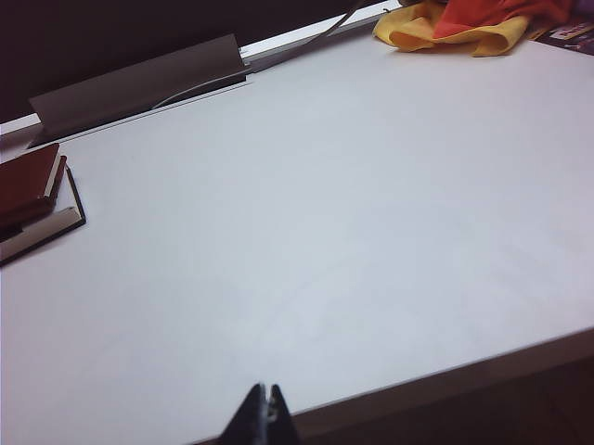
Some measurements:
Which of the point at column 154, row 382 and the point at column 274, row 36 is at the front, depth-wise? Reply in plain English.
The point at column 154, row 382 is in front.
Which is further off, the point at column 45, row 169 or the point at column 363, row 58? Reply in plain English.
The point at column 363, row 58 is further away.
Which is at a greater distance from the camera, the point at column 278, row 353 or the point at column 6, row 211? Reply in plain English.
the point at column 6, row 211
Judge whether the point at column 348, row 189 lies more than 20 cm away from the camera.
Yes.
